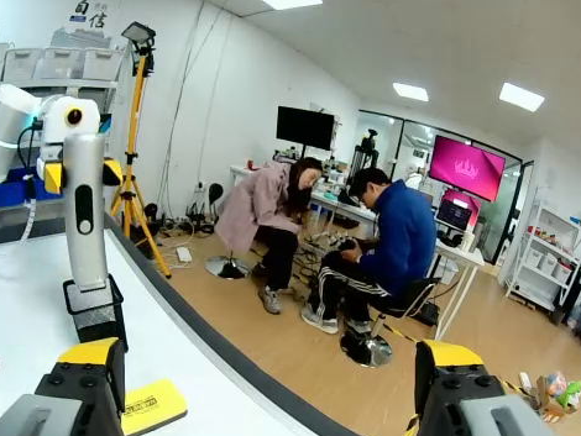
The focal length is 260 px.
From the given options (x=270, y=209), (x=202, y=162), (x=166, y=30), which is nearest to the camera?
(x=270, y=209)

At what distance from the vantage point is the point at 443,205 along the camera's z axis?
1693mm

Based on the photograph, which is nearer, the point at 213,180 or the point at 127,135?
the point at 127,135

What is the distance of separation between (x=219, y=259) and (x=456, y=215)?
1.97 metres

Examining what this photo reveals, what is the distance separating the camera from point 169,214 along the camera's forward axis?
106.99 inches

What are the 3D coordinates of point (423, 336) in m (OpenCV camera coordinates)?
(1.064, 0.906, 1.703)

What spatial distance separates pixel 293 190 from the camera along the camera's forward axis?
1.75 m

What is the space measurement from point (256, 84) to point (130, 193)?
2.33 meters

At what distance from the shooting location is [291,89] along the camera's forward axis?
369.4 centimetres

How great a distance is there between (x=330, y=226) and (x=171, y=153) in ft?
8.28

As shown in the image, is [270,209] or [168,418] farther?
[270,209]

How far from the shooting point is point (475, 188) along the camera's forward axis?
163.2 cm

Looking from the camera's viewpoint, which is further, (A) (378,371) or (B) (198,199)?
(B) (198,199)

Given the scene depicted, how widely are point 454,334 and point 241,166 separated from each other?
312.8 centimetres

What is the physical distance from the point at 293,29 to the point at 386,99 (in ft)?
9.88

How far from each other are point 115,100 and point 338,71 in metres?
3.75

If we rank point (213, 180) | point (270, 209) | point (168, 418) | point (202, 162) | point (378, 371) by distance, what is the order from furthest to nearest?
1. point (213, 180)
2. point (202, 162)
3. point (270, 209)
4. point (378, 371)
5. point (168, 418)

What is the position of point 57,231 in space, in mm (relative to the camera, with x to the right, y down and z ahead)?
(-651, 28, 514)

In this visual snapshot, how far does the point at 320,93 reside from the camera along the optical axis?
4315 millimetres

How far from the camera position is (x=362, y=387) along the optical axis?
116.8cm

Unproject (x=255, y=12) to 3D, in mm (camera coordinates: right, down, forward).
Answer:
(-365, -2520, 2438)

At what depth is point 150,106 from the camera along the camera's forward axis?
84.32 inches

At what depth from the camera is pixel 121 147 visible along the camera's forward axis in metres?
2.00
